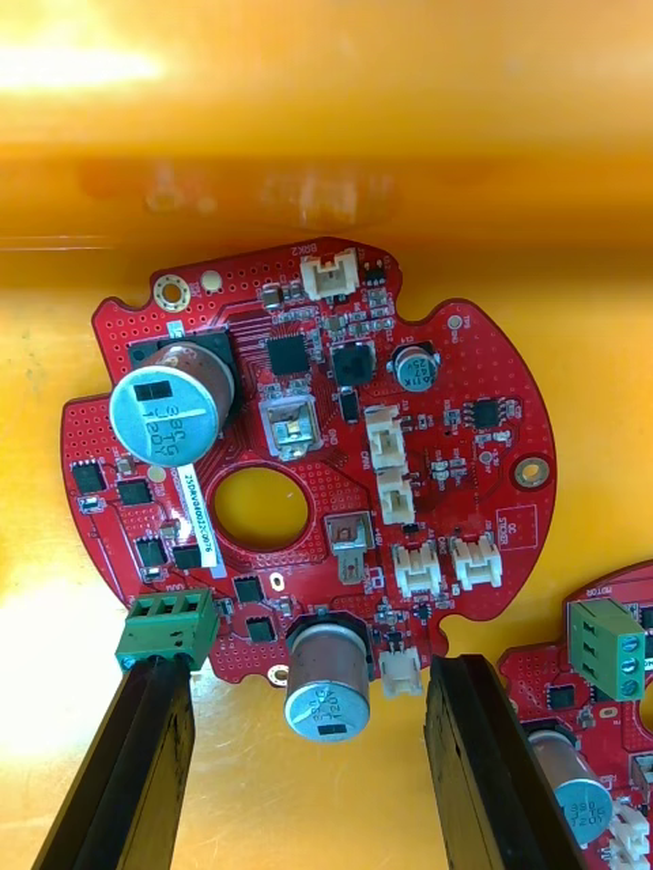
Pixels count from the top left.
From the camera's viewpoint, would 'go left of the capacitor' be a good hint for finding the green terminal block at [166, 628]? yes
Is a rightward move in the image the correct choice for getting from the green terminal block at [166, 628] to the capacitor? yes
